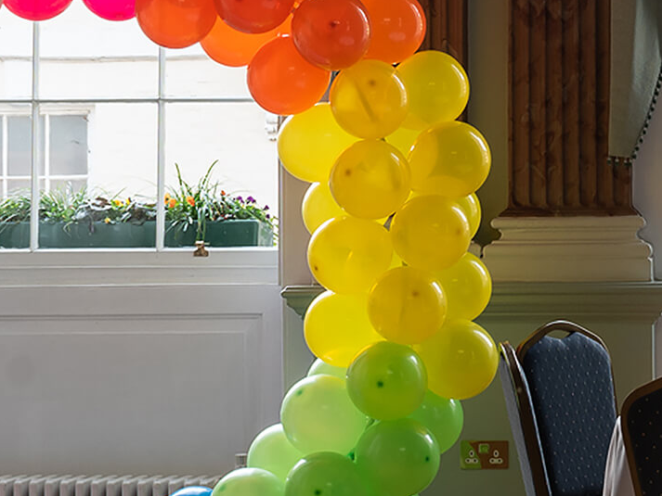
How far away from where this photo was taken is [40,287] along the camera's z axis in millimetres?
4749

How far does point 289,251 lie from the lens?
4264mm

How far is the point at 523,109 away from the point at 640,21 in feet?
1.32

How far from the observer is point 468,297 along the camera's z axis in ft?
10.8

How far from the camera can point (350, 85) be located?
122 inches

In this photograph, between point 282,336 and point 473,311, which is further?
point 282,336

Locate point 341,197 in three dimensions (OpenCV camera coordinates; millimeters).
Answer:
(25, -106, 3122)

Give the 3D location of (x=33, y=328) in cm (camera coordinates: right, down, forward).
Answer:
(-89, 25, 474)

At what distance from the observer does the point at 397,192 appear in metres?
3.11

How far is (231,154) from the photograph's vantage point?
4757 millimetres

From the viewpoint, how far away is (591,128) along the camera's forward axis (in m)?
4.09

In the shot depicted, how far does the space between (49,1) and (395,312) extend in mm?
991

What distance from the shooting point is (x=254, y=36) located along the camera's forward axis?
339 centimetres

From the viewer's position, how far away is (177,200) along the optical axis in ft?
15.6

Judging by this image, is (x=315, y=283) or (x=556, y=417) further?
(x=315, y=283)

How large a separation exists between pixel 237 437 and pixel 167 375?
28 centimetres

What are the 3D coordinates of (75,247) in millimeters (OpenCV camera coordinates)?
(-778, -2, 4807)

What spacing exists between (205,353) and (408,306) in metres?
1.62

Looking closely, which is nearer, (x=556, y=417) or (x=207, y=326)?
(x=556, y=417)

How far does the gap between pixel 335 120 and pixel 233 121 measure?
1572mm

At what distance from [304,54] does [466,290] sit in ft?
2.06
